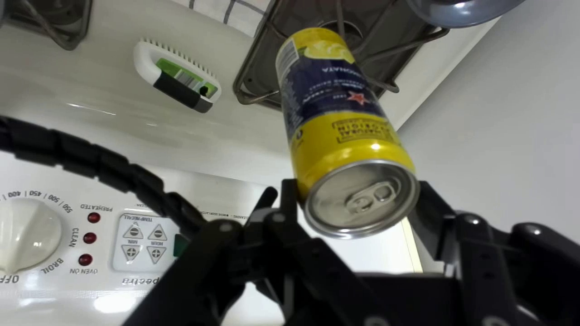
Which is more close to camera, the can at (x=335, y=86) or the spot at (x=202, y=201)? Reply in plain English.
In this photo, of the can at (x=335, y=86) and the spot at (x=202, y=201), the one closer to the camera is the can at (x=335, y=86).
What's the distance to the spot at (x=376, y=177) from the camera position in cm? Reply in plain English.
The distance between the lens and the spot at (x=376, y=177) is 14.0 cm.
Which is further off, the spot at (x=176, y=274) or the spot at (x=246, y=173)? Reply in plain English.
Of the pair the spot at (x=176, y=274) and the spot at (x=246, y=173), the one farther out is the spot at (x=246, y=173).
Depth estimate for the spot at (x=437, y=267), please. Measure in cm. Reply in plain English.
The distance between the lens and the spot at (x=437, y=267) is 45.2 cm.
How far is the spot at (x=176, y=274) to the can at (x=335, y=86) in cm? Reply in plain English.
The straight-line distance between the spot at (x=176, y=274) and the can at (x=335, y=86) is 11.0 cm.
